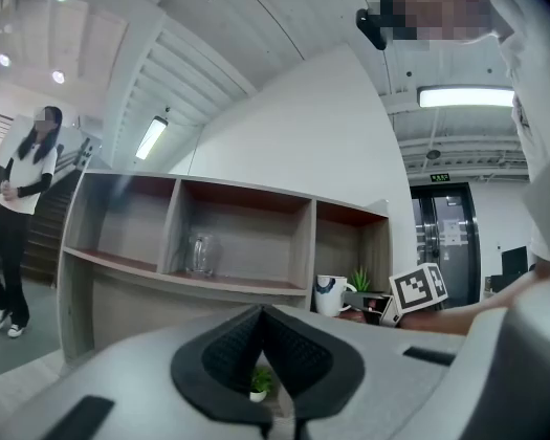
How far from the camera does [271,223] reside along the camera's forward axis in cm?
46.9

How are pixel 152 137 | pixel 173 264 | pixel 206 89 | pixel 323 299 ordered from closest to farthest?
pixel 173 264, pixel 323 299, pixel 206 89, pixel 152 137

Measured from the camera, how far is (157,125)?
1.47m

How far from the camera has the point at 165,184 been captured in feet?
1.09

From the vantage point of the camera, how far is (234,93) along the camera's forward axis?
1541 mm

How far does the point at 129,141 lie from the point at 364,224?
11.704 feet

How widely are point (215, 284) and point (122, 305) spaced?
1.184 ft

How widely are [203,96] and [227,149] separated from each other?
3.219ft

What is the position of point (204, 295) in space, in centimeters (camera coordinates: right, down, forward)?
(-18.4, 20.1, 36.6)

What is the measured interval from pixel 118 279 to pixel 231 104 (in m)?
2.08

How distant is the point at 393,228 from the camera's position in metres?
0.52

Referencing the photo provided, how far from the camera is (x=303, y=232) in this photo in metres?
0.39

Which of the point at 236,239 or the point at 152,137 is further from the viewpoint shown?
the point at 152,137

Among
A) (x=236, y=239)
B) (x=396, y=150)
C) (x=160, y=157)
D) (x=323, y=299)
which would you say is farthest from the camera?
(x=160, y=157)

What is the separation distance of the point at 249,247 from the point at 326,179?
50.0 centimetres

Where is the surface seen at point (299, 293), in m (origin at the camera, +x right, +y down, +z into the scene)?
(0.052, 0.153, 0.308)

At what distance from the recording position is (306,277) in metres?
0.33

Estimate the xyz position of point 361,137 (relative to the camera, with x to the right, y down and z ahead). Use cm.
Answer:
(41.7, -39.2, 67.0)

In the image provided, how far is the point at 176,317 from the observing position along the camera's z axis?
1.129 feet

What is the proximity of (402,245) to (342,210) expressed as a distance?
0.30 metres

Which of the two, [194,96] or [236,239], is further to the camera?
[194,96]

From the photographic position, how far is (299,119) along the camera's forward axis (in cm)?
93.1

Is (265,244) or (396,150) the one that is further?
(396,150)
